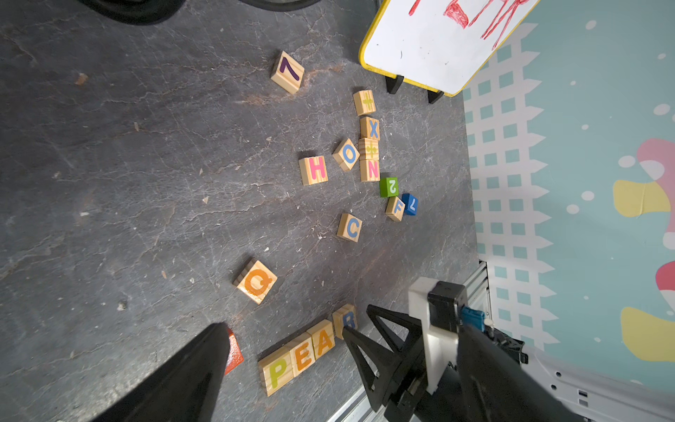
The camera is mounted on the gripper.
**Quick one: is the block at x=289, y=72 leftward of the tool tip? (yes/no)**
Yes.

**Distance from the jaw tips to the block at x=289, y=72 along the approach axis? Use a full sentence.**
In the pointing direction, the distance still to close between the jaws and the block at x=289, y=72 is 237 millimetres.

